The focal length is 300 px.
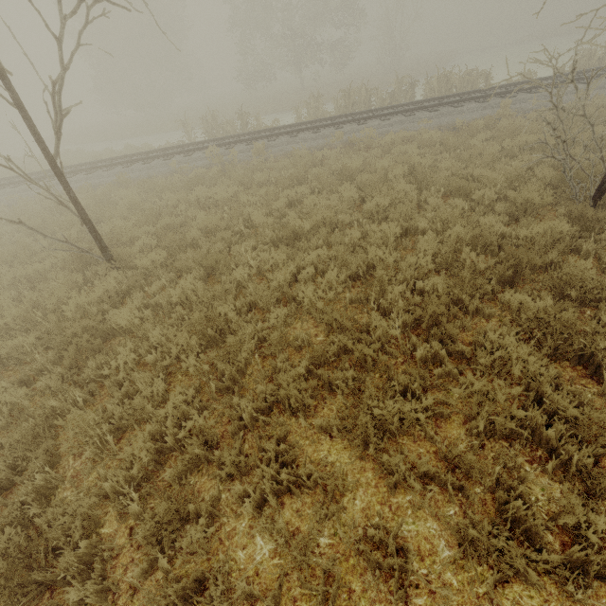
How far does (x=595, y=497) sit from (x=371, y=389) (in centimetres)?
206

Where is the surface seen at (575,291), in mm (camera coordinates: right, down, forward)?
(3734, -162, 4156)

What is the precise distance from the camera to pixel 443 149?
935 cm

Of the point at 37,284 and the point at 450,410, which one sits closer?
the point at 450,410

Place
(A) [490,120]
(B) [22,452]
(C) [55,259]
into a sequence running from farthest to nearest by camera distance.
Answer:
(A) [490,120] → (C) [55,259] → (B) [22,452]

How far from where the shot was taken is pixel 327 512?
2.75m

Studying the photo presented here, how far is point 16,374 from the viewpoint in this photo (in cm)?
518

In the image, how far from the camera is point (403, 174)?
8977 millimetres

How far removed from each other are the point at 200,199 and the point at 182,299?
17.9 feet

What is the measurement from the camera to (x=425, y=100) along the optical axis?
14.0 meters

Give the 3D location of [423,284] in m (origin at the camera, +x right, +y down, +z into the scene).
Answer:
(1.92, -0.29, 4.83)

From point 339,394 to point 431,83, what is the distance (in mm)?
19980

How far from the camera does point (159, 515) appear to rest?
271 cm

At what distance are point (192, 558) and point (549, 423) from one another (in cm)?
359

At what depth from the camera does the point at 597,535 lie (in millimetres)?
2303

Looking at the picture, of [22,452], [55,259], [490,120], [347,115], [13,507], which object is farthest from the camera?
[347,115]

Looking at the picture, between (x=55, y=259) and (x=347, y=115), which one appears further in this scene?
(x=347, y=115)

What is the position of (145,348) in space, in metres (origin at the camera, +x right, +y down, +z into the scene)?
(-2.45, 0.71, 4.71)

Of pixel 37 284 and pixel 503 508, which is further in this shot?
pixel 37 284

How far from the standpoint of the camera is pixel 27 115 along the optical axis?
17.3 ft

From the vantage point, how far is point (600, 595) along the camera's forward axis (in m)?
2.22
